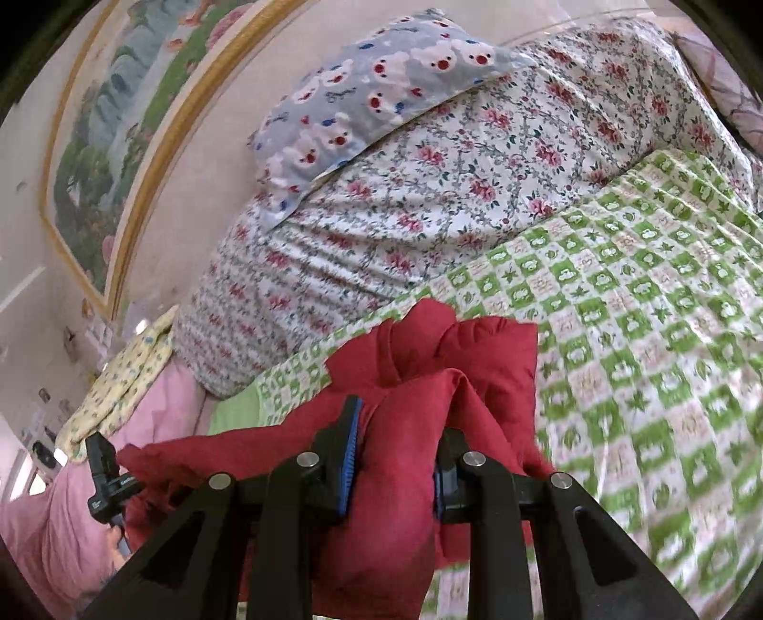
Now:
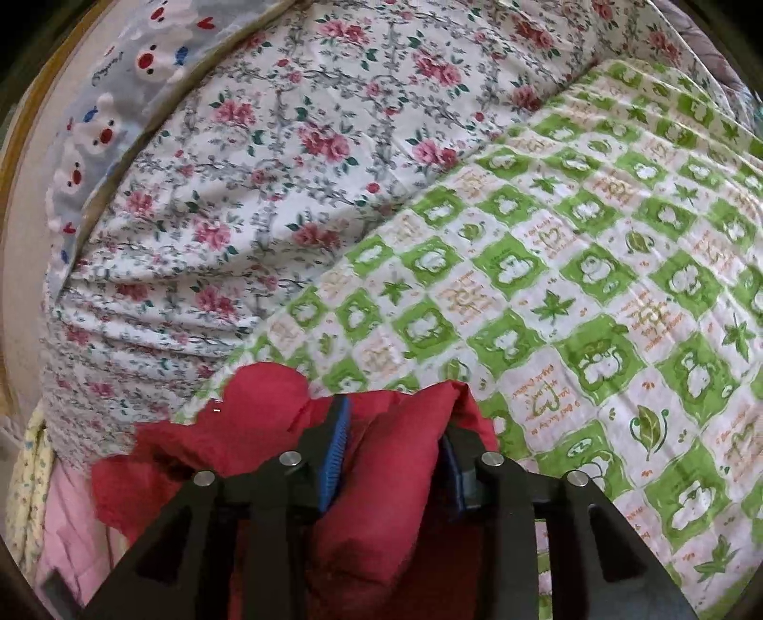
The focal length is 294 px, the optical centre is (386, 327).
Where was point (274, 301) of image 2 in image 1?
[437, 271]
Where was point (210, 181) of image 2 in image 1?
[414, 193]
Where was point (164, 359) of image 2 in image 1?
[347, 290]
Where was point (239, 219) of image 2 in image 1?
[429, 219]
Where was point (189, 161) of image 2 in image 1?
[400, 176]
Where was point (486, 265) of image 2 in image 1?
[554, 271]
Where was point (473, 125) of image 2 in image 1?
[564, 193]
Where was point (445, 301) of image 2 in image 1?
[533, 284]
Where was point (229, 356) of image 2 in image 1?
[396, 298]
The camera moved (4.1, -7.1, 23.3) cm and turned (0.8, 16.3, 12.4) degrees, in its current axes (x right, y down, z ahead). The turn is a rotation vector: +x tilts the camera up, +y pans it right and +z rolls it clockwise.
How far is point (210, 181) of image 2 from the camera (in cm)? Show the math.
In image 1: (414, 193)
Lens distortion: too large to triangulate
Depth by eye: about 23.1 cm
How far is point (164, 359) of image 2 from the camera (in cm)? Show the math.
In image 1: (347, 290)
Lens distortion: too large to triangulate
Depth by eye: about 30.2 cm
